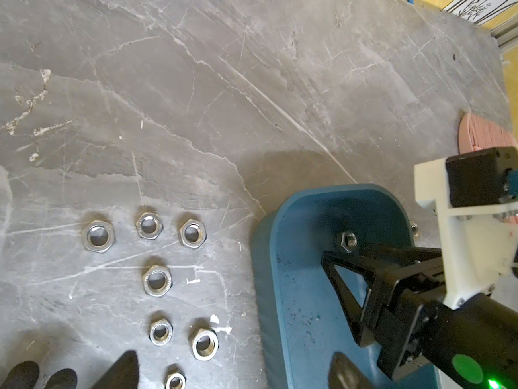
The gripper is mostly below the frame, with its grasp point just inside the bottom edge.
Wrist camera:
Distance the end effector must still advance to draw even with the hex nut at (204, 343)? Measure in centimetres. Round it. Roughly 11 centimetres
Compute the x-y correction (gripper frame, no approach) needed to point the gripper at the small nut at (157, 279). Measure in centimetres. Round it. Left 6 centimetres, then down 7 centimetres
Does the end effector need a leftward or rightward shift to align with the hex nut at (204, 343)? Left
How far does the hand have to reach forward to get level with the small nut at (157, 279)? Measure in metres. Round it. Roughly 0.13 metres
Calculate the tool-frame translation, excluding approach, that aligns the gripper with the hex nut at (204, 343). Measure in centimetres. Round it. Left 2 centimetres, then down 12 centimetres
